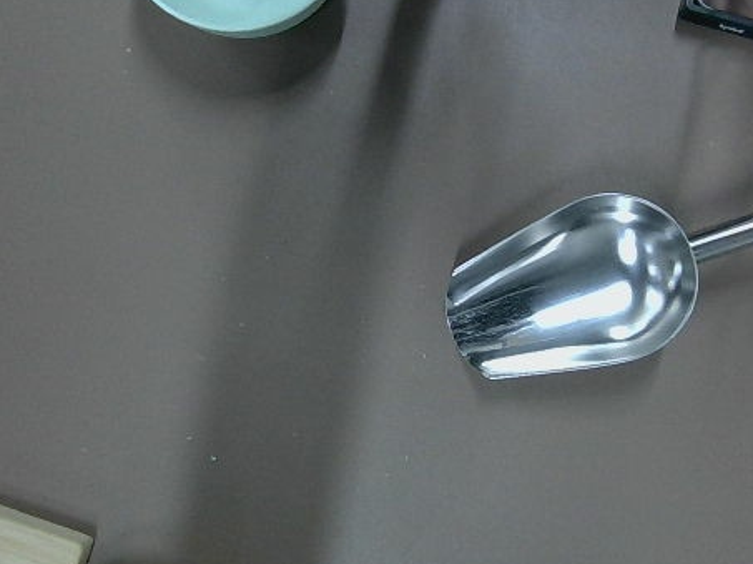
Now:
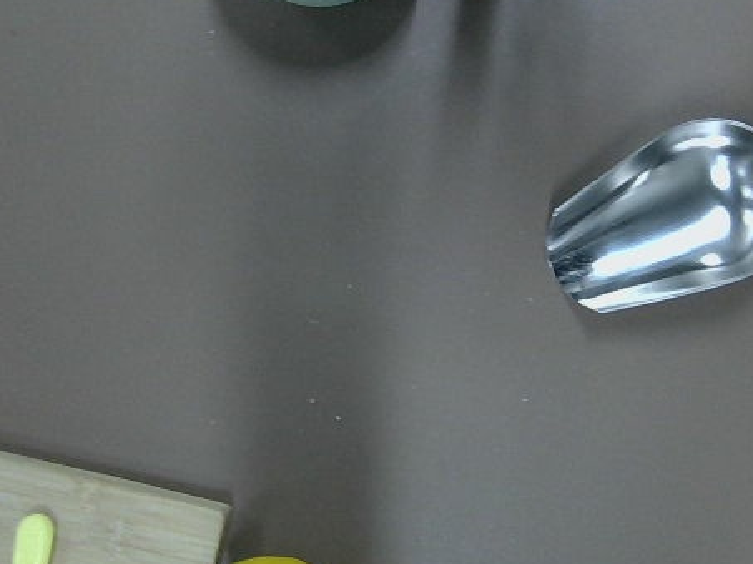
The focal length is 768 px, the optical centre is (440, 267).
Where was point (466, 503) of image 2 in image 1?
[336, 559]
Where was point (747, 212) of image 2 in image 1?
[650, 289]
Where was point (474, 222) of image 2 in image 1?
[376, 270]
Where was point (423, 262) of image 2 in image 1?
[319, 306]
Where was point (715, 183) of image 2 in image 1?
[622, 257]
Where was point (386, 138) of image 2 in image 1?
[295, 176]
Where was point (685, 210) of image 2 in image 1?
[590, 281]
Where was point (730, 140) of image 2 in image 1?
[639, 217]
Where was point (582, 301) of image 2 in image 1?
[476, 364]
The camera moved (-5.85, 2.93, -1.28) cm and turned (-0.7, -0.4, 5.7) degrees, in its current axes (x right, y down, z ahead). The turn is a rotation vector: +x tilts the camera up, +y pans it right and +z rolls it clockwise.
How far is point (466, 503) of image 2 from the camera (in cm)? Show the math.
In image 1: (336, 559)
Lens distortion: small
Without the rotation = (336, 559) rotated by (0.7, 0.4, -5.7) degrees = (371, 557)
Disparity in x = 371 - 466 = -95 px
Pixels from centre = 371 - 440 = -69 px
Depth = (focal length * move right - pixels from centre * move ahead) / disparity = (768 * (-5.85) - (-69) * (-1.28)) / (-95) = (-4492.8 - 88.32) / (-95) = -4581.12 / (-95) = 48.2 cm
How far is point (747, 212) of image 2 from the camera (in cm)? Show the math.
In image 1: (650, 289)
Lens distortion: small
Without the rotation = (650, 289) rotated by (0.7, 0.4, -5.7) degrees = (656, 258)
Disparity in x = 656 - 747 = -91 px
Pixels from centre = 656 - 440 = 216 px
Depth = (focal length * move right - pixels from centre * move ahead) / disparity = (768 * (-5.85) - 216 * (-1.28)) / (-91) = (-4492.8 - (-276.48)) / (-91) = -4216.32 / (-91) = 46.3 cm
